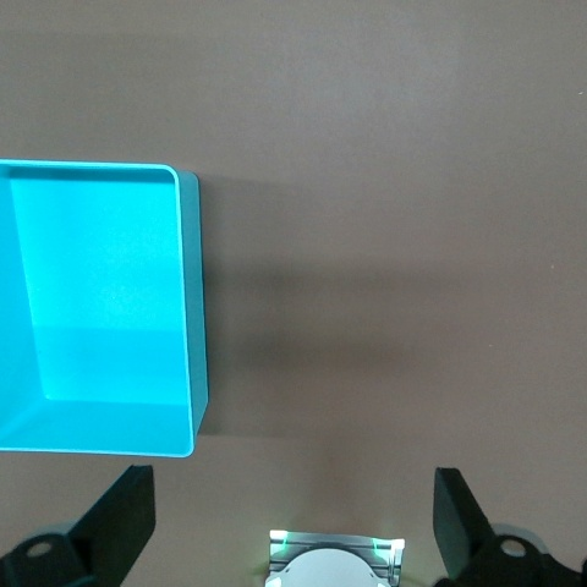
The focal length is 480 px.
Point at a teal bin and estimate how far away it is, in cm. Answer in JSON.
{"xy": [73, 257], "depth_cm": 56.3}
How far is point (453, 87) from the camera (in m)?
0.503
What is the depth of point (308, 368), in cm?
60.2
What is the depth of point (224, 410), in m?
0.621
